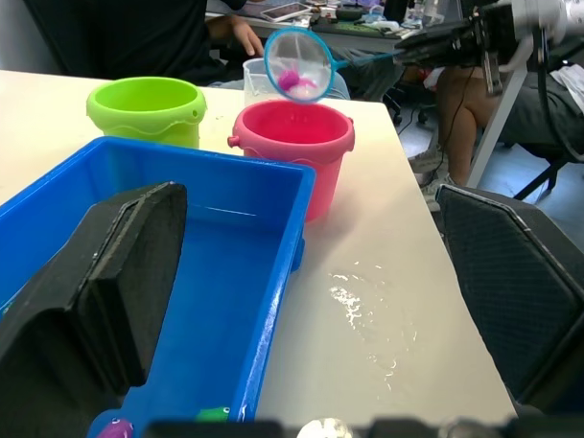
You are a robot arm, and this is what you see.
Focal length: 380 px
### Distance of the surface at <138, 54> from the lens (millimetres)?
around 981 mm

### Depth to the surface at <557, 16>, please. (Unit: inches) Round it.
around 13 in

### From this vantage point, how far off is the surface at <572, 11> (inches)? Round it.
around 13 in

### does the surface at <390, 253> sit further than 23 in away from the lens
no

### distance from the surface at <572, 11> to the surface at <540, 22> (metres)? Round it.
around 0.03 m

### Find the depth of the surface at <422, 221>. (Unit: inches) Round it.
around 16 in

